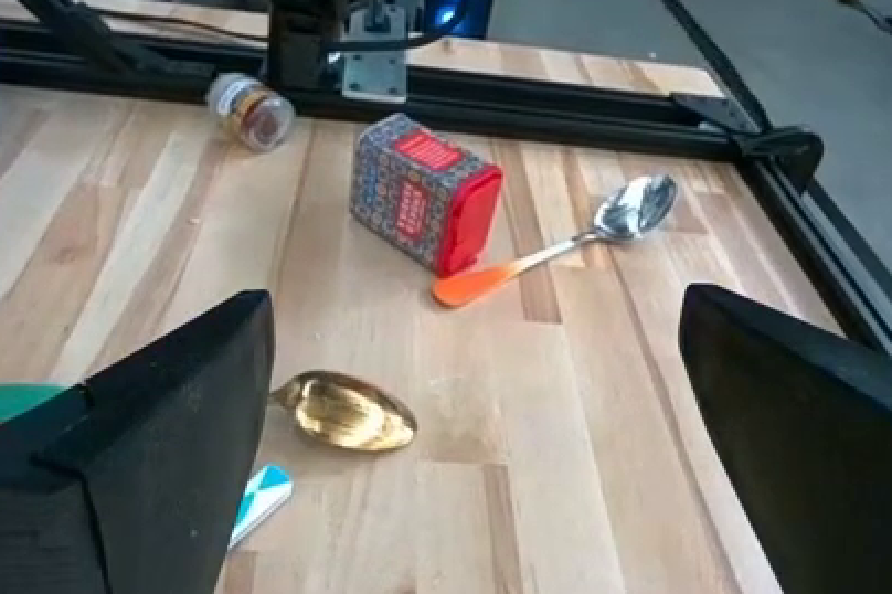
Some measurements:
which way would the orange-handled spoon at pixel (634,210) have to go, left or right, to be in the middle of the frame horizontally? -> left
Is the small jar at pixel (257,113) slimmer than 2 cm? -> no
Which direction, right or left, would a robot push the small jar at pixel (257,113) to get it to the orange-handled spoon at pixel (634,210)? -> right
Does the orange-handled spoon at pixel (634,210) need to move down or up in the image so that it reaches the small jar at pixel (257,113)? -> up
